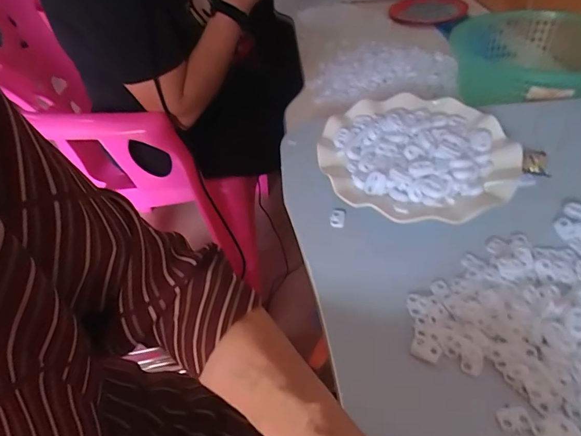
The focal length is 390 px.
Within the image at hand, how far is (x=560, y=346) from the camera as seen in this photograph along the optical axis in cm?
25.1

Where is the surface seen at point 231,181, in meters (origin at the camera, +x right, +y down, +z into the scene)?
(-0.135, -0.084, 0.911)

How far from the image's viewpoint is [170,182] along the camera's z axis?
0.852 metres

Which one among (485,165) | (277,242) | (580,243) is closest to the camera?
(580,243)

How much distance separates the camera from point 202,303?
10.69 inches

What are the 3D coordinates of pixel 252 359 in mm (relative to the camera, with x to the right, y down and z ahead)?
(-23, 85, 236)

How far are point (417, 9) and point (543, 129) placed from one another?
1.850 feet

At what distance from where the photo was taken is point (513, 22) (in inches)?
23.25

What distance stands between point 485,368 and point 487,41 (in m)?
0.537

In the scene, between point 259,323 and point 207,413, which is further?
point 207,413

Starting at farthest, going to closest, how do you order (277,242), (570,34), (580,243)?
(277,242) → (570,34) → (580,243)

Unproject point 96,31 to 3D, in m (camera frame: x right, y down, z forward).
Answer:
(-0.354, -0.340, 0.722)

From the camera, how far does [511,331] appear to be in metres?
0.261

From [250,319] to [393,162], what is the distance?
0.639 ft

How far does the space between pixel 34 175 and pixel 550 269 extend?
0.344m

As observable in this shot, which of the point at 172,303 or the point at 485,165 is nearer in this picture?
the point at 172,303

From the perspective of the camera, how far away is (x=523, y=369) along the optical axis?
245 mm

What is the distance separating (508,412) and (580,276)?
12.5 cm

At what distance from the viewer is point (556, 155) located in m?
0.379

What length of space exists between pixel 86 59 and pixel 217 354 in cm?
77.2

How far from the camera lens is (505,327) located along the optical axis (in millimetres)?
264

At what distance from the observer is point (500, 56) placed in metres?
0.622

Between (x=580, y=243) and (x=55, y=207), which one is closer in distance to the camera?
(x=55, y=207)
